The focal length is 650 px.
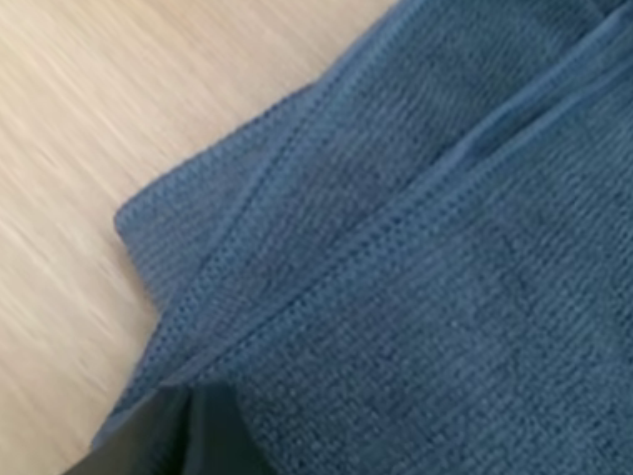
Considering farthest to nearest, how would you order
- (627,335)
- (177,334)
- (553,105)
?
(553,105), (627,335), (177,334)

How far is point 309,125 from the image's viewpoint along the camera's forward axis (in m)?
0.149

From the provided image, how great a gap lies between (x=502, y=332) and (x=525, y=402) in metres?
0.015

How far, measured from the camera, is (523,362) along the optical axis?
0.142m

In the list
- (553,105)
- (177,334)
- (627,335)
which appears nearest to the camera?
(177,334)

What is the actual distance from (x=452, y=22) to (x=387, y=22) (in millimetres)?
18

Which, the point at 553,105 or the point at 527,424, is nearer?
the point at 527,424

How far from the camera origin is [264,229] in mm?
140

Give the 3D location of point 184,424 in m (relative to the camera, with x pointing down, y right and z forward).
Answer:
(0.030, -0.021, 0.102)

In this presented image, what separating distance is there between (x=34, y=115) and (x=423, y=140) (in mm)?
95

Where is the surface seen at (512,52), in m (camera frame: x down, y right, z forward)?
(-0.049, 0.051, 0.176)

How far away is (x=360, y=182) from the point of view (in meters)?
0.149

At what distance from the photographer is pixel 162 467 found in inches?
3.49

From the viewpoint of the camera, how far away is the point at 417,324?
0.139 meters

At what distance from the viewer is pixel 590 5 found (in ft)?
0.621

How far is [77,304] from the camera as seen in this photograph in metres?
0.141

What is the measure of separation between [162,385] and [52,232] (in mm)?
47

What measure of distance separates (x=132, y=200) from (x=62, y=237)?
0.065ft

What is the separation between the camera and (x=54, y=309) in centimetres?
13.9

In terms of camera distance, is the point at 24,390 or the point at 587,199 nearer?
the point at 24,390

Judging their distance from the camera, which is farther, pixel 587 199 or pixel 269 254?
pixel 587 199

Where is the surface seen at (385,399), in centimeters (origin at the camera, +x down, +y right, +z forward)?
(3.3, 1.4, 13.3)

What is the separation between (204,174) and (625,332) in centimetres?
10.3
